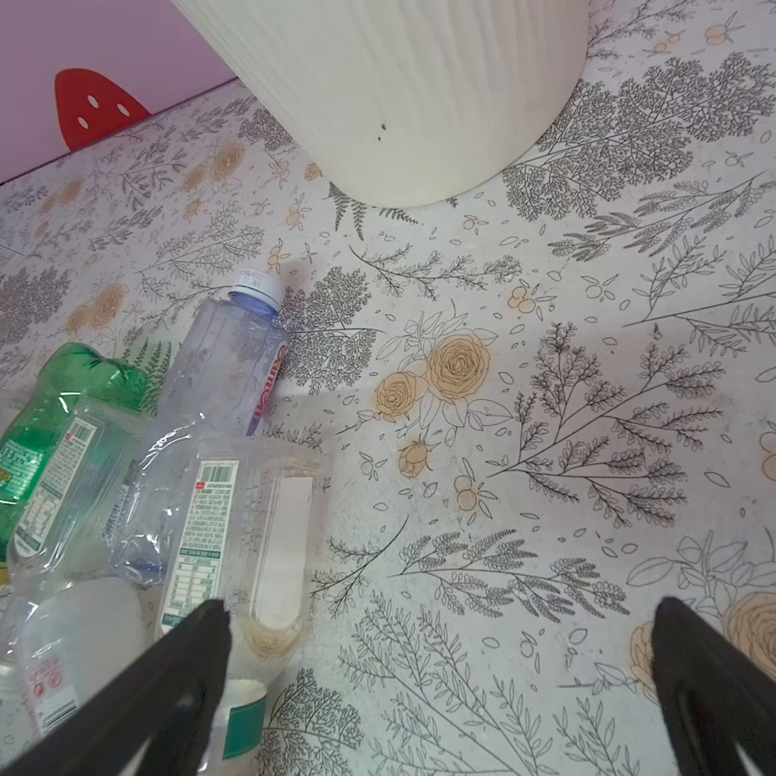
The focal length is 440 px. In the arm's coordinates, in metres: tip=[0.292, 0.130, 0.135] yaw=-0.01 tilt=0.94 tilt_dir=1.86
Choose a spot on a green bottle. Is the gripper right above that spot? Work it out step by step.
Green bottle: pixel (75, 376)
Going straight down, the gripper lands at: (535, 605)
Error right in the picture: about -0.298 m
Error up in the picture: about 0.134 m
Picture right, in the arm's axes = (cos(yaw), sin(yaw)) = (cos(-0.01), sin(-0.01)) = (1.000, -0.010)
Picture up, in the arm's axes = (-sin(yaw), cos(yaw)) = (0.010, 1.000)
Move = error right * picture right + error up * picture up = -0.298 * (1.000, -0.010) + 0.134 * (0.010, 1.000) = (-0.297, 0.137) m
Target = tip + move = (0.292, 0.130) + (-0.297, 0.137) = (-0.005, 0.267) m
Distance to move = sqrt((-0.297)^2 + 0.137^2) = 0.327 m
Lined up (within 0.02 m)? 0.327 >= 0.02, so no
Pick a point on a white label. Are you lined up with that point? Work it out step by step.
White label: pixel (36, 521)
Going straight down, the gripper lands at: (535, 605)
Error right in the picture: about -0.279 m
Error up in the picture: about 0.041 m
Picture right, in the arm's axes = (cos(yaw), sin(yaw)) = (cos(-0.01), sin(-0.01)) = (1.000, -0.010)
Picture up, in the arm's axes = (-sin(yaw), cos(yaw)) = (0.010, 1.000)
Move = error right * picture right + error up * picture up = -0.279 * (1.000, -0.010) + 0.041 * (0.010, 1.000) = (-0.279, 0.044) m
Target = tip + move = (0.292, 0.130) + (-0.279, 0.044) = (0.013, 0.174) m
Distance to move = sqrt((-0.279)^2 + 0.044^2) = 0.282 m
Lined up (within 0.02 m)? 0.282 >= 0.02, so no
